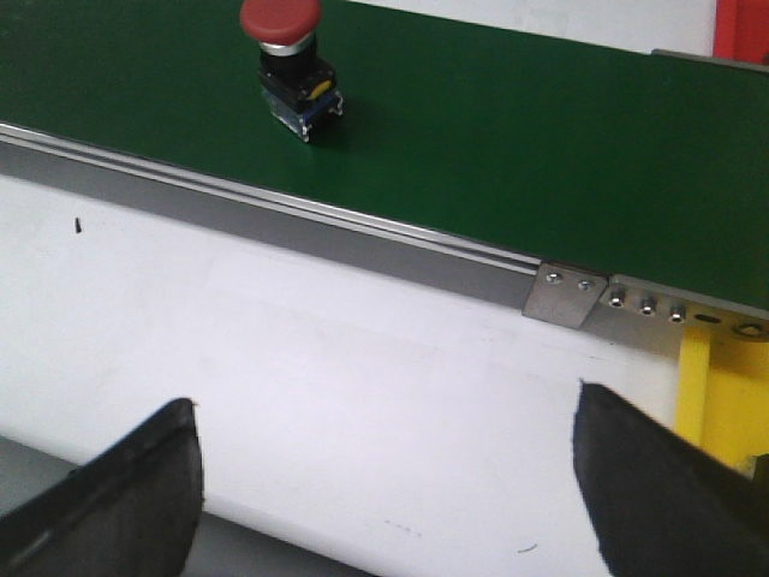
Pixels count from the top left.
Is the gripper's aim off the red button seen at x=281, y=23 by no more than 5cm?
A: Yes
B: No
=> B
Determine the displacement, expressed in the gripper frame, that brings the fingertips to the green conveyor belt.
A: 11.7cm left, then 1.6cm up, then 22.1cm forward
B: 11.7cm right, then 1.6cm up, then 22.1cm forward
=> B
Moving forward 8cm along where it's aimed, does the hand stay short of the red button seen at x=281, y=23?
A: Yes
B: No
=> A
